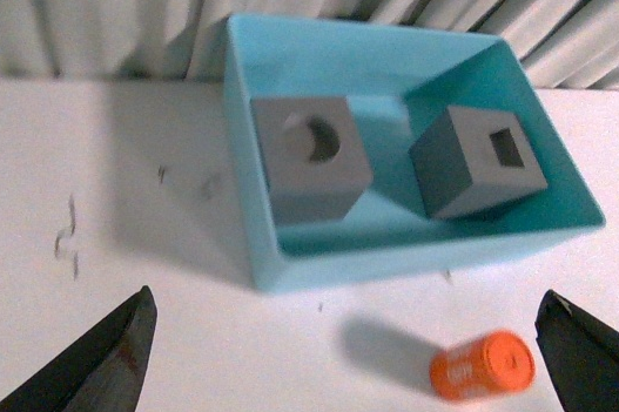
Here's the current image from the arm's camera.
fingertips → the cylinder seen at [483, 364] (inches) = 11.8
